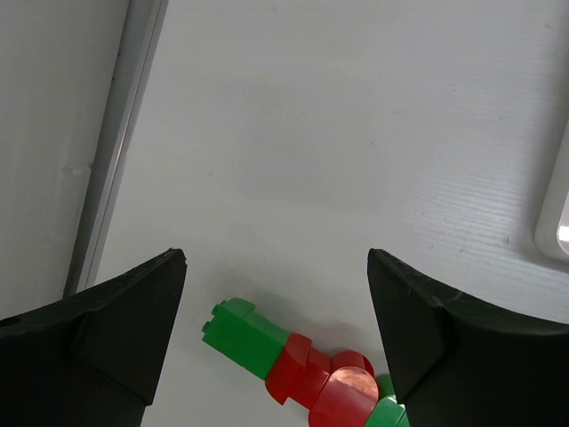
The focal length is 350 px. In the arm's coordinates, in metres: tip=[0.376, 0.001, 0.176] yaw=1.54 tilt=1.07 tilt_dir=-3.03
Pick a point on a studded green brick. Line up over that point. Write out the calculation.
Studded green brick: at (237, 331)
Where the gripper would land: (326, 266)
Error right in the picture ≈ -0.062 m
Error up in the picture ≈ -0.049 m
Picture right, in the arm's axes = (cos(yaw), sin(yaw)) = (cos(1.54), sin(1.54)) = (0.031, 1.000)
Picture up, in the arm's axes = (-sin(yaw), cos(yaw)) = (-1.000, 0.031)
Move = error right * picture right + error up * picture up = -0.062 * (0.031, 1.000) + (-0.049) * (-1.000, 0.031) = (0.047, -0.064) m
New position = tip + move = (0.376, 0.001) + (0.047, -0.064) = (0.423, -0.063) m
Distance to move = sqrt(0.047^2 + (-0.064)^2) = 0.079 m
Already lined up (within 0.02 m)? 0.079 >= 0.02, so no
